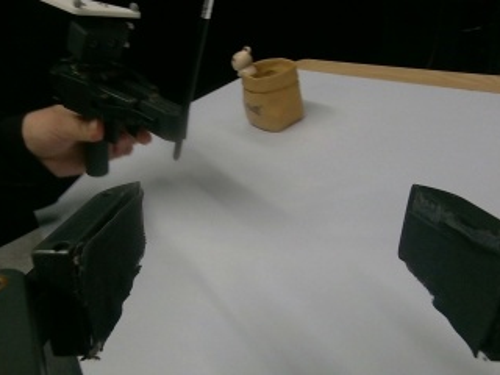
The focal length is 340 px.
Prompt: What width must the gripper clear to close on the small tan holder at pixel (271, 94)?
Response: 2.8 inches

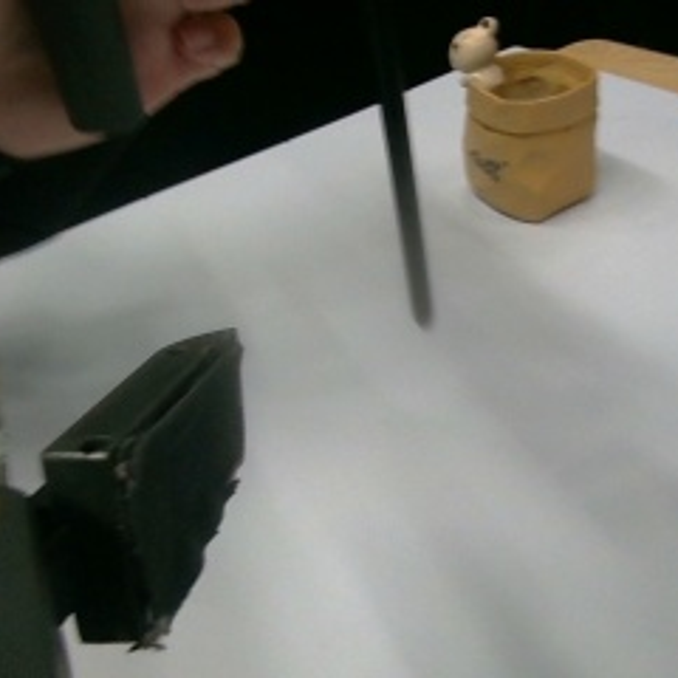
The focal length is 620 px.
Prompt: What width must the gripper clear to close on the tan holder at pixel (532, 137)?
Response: 2.9 inches

